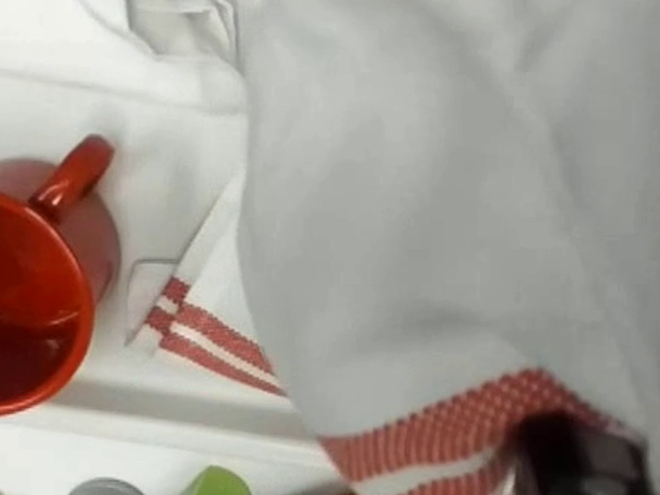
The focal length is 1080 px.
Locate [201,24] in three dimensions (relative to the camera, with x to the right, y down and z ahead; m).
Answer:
(-0.050, -0.087, 0.435)

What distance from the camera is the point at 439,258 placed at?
15.1 cm

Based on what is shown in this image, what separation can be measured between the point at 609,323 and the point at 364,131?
4.3 cm

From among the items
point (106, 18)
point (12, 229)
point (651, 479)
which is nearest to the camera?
point (651, 479)

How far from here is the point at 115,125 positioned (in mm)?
473

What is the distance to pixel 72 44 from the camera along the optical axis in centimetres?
45.8

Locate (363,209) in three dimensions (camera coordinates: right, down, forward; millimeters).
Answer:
(5, -5, 154)

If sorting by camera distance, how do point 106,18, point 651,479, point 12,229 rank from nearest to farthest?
point 651,479 → point 106,18 → point 12,229

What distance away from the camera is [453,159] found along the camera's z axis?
15.0 centimetres

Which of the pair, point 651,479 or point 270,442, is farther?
point 270,442

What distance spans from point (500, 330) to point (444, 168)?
2.4 cm

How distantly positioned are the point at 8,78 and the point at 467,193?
1.181 ft

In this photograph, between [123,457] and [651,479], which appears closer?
[651,479]

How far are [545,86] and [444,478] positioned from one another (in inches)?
2.25

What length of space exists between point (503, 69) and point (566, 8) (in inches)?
0.50

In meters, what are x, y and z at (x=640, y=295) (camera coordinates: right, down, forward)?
(0.042, 0.006, 0.143)

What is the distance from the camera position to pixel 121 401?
1.624 feet

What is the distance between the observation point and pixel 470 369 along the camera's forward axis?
5.86 inches

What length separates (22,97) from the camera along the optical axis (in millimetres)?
471

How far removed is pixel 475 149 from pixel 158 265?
0.353 m

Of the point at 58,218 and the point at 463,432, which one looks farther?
the point at 58,218

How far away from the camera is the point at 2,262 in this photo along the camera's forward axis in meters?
0.490

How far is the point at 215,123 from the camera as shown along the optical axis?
471 mm
